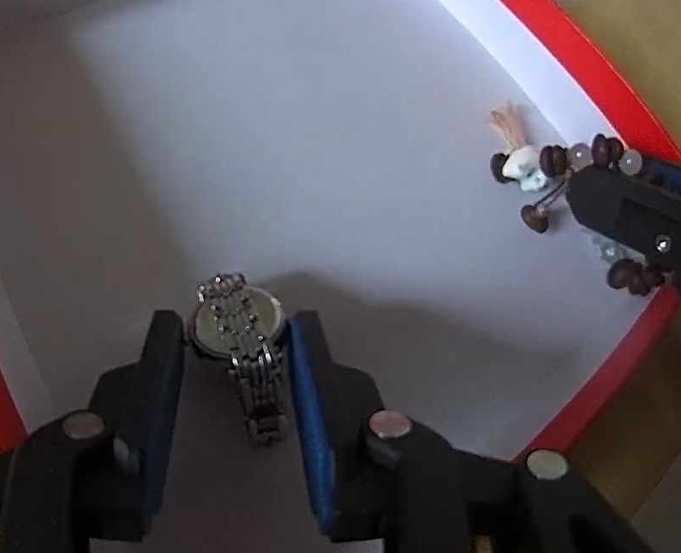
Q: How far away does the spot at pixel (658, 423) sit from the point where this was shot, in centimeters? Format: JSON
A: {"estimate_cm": 14.9}
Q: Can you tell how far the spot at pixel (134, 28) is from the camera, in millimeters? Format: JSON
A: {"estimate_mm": 161}
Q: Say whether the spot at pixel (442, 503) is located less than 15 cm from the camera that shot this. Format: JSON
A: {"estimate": true}
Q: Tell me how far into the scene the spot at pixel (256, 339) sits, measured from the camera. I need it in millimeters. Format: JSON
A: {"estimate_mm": 121}
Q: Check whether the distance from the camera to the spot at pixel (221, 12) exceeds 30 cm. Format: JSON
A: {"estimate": false}
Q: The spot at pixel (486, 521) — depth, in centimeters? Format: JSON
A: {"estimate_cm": 7.5}
